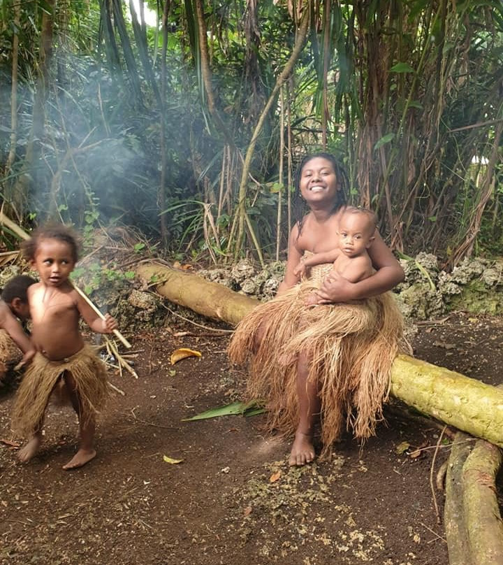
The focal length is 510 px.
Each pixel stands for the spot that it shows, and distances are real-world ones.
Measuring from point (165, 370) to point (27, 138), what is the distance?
2.29 metres

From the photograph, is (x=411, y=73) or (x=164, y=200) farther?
(x=164, y=200)

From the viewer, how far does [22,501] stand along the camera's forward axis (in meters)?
1.81

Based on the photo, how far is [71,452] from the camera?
2125mm

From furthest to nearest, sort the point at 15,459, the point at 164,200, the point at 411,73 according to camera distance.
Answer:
1. the point at 164,200
2. the point at 411,73
3. the point at 15,459

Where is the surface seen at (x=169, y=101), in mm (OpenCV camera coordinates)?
(-710, -1563, 4414)

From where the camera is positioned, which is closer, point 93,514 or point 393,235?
point 93,514

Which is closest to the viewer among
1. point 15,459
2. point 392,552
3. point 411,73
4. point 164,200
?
point 392,552

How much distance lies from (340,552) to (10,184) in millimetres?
3512

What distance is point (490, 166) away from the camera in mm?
3326

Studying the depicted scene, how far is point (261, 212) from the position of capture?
397cm

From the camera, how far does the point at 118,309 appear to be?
3404 mm

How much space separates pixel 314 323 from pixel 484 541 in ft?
3.07

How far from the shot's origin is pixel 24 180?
3879mm

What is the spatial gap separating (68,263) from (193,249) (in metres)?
2.32

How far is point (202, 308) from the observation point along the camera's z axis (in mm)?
3219

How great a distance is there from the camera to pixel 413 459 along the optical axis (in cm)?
204

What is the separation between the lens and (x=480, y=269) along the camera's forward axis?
3.46 metres

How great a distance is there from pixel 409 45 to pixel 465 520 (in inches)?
106

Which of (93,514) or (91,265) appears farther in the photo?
(91,265)

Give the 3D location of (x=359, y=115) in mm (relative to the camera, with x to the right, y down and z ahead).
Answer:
(665, -1031, 3143)

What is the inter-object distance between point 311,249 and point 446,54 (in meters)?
1.76

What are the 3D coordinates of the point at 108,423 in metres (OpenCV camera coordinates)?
(-0.66, 0.65, 2.37)
